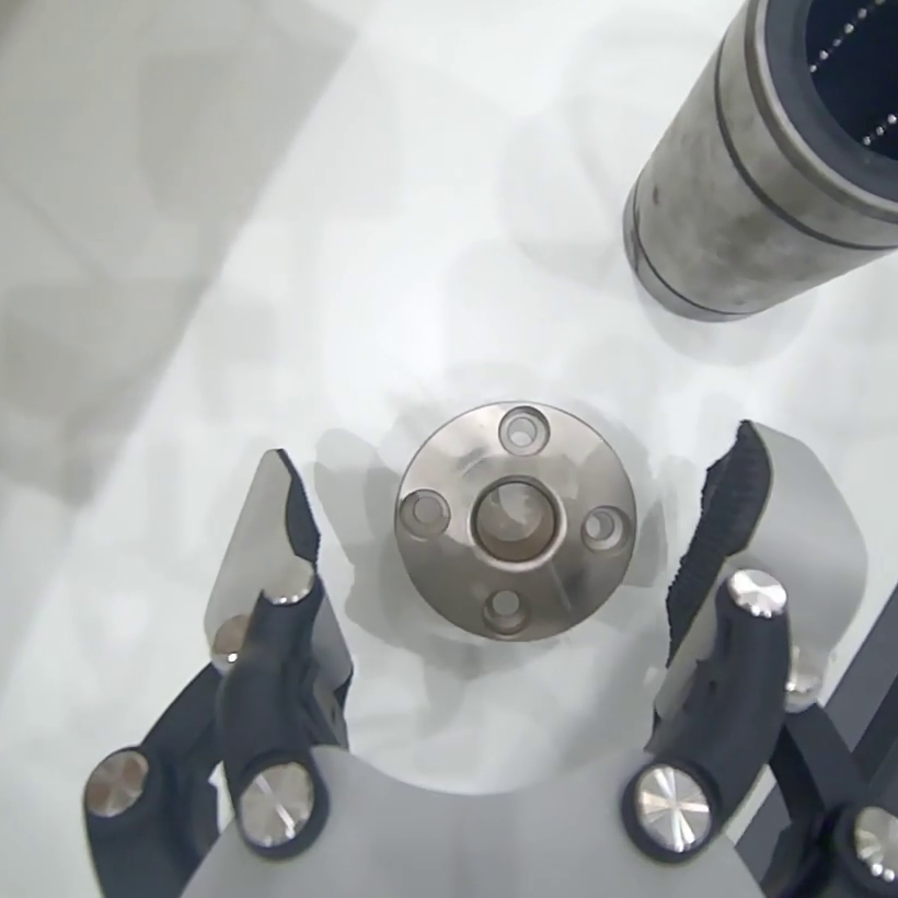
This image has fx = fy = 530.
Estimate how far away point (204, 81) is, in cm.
13.8
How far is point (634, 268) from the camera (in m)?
0.138
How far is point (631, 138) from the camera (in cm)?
13.9
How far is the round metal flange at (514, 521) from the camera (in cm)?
11.5
